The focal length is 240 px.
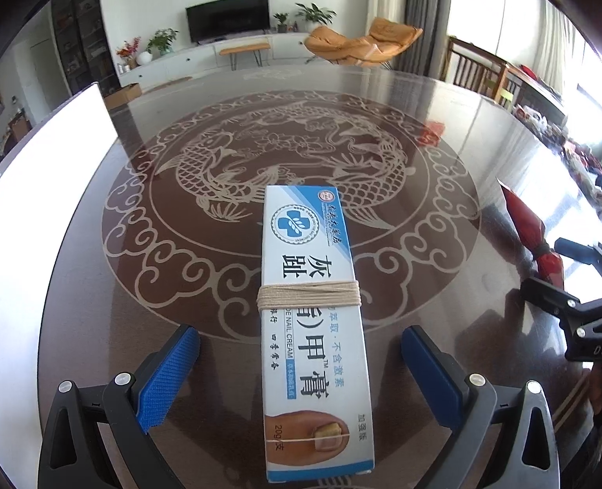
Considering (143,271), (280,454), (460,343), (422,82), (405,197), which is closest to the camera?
(280,454)

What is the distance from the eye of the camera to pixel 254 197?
0.164 meters

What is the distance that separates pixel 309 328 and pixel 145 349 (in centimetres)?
9.3

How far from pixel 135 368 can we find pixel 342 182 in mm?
183

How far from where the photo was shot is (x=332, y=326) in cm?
8.9

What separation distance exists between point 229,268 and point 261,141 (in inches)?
5.27

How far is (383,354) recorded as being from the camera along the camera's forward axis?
4.13 inches

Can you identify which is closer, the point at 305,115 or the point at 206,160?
the point at 206,160

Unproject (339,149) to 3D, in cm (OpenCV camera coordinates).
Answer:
(3.4, -8.4, 20.0)

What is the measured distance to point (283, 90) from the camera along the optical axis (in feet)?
0.972

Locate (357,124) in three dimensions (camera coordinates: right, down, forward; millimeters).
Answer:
(61, -130, 232)

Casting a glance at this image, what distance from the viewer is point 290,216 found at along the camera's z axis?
0.387 ft

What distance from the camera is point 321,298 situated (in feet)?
0.311

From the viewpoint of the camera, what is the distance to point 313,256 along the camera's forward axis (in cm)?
10.7

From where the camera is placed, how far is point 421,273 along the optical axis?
130mm

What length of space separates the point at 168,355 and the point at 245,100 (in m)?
0.311

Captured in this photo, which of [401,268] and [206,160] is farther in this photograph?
[206,160]

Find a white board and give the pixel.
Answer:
(42, 175)
